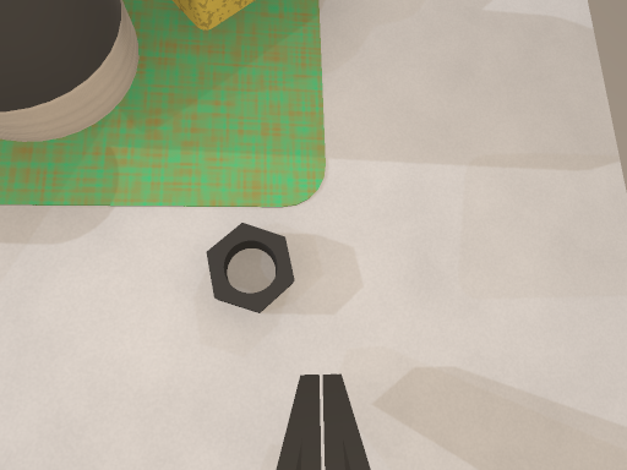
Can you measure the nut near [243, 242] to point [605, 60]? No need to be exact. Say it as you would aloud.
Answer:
one hundred twenty-three centimetres
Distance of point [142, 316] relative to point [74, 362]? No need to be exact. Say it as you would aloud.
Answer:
two centimetres
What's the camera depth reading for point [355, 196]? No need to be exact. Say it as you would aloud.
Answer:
eleven centimetres
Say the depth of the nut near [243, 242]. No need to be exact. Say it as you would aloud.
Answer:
ten centimetres
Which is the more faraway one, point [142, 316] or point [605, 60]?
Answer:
point [605, 60]
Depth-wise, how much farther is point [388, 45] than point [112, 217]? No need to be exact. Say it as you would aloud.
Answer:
two centimetres
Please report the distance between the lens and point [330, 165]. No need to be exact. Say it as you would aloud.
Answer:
eleven centimetres
